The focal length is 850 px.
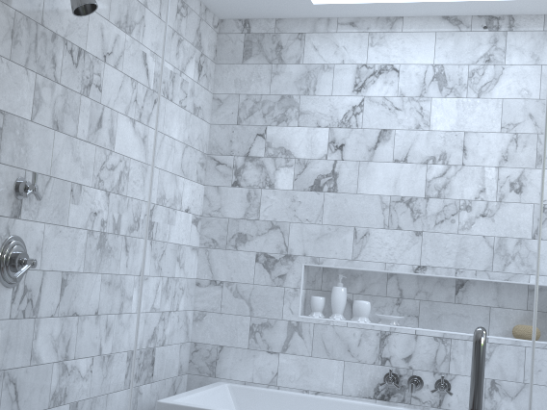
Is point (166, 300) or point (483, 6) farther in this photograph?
point (483, 6)

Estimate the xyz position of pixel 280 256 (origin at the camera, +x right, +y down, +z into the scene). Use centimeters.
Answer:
(5, 37, 614)

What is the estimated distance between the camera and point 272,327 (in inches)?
233

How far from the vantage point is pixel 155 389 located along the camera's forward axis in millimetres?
5538

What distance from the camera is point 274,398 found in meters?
5.64

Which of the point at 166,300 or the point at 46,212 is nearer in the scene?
the point at 46,212

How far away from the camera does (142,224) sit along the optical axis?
5.80m

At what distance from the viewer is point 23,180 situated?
5.27 metres

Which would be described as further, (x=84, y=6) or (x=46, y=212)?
(x=84, y=6)

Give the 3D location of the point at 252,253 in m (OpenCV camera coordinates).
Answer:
(-0.15, 0.35, 6.20)

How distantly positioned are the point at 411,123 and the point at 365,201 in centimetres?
73

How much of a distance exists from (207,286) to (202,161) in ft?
3.35

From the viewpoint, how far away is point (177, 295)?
5959 millimetres

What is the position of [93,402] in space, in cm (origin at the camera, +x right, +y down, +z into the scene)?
(-107, 118, 503)

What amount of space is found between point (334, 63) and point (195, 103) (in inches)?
45.0

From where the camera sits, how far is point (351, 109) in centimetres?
660

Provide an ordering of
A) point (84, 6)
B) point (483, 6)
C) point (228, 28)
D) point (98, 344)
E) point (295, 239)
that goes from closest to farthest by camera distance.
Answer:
point (98, 344), point (84, 6), point (295, 239), point (483, 6), point (228, 28)

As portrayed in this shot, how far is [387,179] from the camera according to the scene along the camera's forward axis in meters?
6.29

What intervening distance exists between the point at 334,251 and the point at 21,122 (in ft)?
7.65

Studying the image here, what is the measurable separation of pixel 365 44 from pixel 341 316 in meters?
2.24

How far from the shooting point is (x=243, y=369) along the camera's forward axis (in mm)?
5828

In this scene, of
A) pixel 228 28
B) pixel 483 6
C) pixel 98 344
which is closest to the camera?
pixel 98 344

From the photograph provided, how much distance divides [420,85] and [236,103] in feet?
4.67
